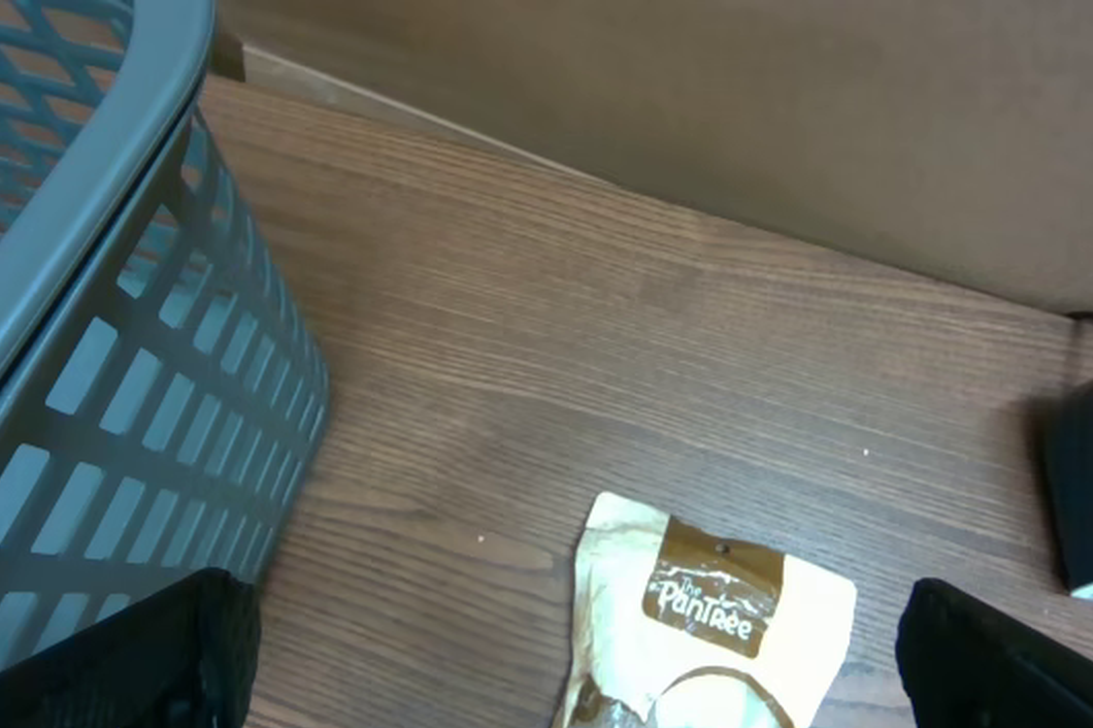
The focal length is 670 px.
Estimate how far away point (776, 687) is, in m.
0.35
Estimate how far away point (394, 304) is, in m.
0.44
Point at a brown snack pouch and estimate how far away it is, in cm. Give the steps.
Pixel: (714, 619)
Endpoints: (573, 616), (843, 656)
Size in the image = √((843 − 573)² + (656 − 616)²) = 273 px
Physical size ≈ 14.8 cm
Distance from the camera = focal length × physical size ÷ size in the image = 670 × 14.8 ÷ 273 = 36.3 cm
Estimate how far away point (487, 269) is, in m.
0.46
